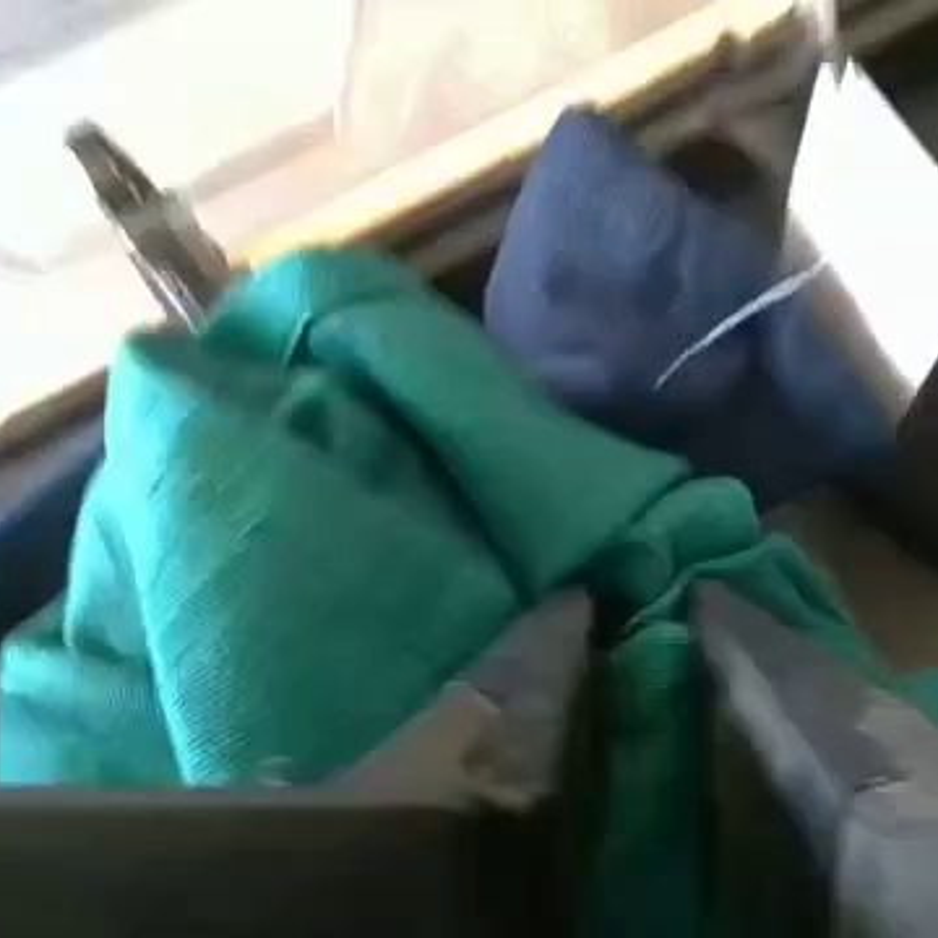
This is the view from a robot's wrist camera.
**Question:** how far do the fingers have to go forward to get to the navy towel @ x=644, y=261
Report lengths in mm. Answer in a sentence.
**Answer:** In the gripper's forward direction, the gap from the tips to the navy towel @ x=644, y=261 measures 44 mm.

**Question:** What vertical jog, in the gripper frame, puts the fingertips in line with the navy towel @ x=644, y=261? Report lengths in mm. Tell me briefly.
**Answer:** The gripper should go 41 mm up.

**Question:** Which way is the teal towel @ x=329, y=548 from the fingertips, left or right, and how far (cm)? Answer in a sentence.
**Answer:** In the left-right direction, the teal towel @ x=329, y=548 is displaced from the claw by 3.8 cm left.

